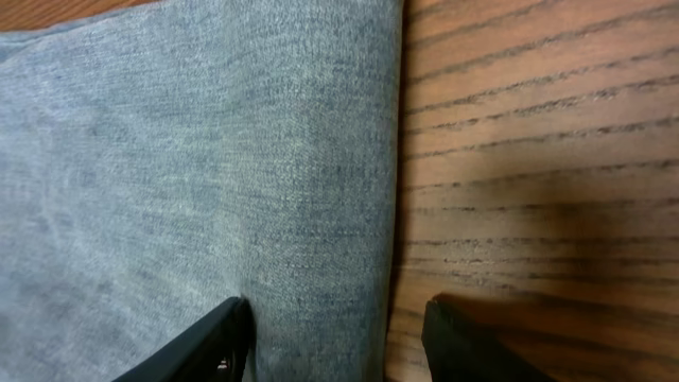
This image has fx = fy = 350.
is pixel (231, 308) more distant from the lens than pixel (199, 205)
no
is pixel (151, 81) more distant from the lens than pixel (307, 331)
yes
is pixel (424, 340) more distant from the lens than pixel (140, 20)
no
Pixel (457, 185) is less than 20 centimetres from camera, true?
yes
